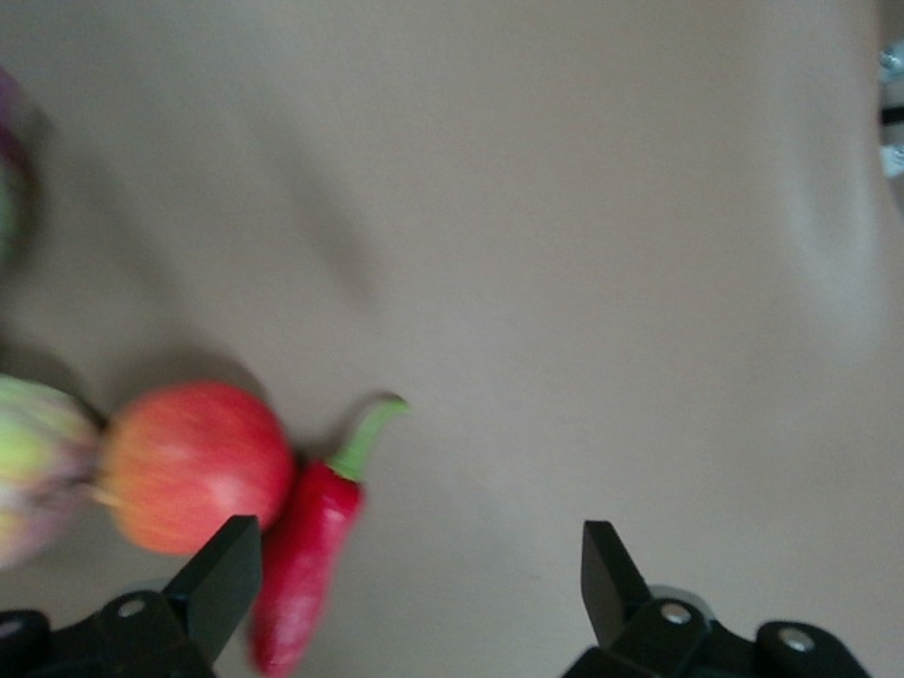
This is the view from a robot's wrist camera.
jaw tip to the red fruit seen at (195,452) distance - 0.114m
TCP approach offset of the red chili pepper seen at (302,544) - 0.104m
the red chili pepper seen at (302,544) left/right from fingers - left: 0.066m
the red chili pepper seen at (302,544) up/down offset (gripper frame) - down: 0.046m
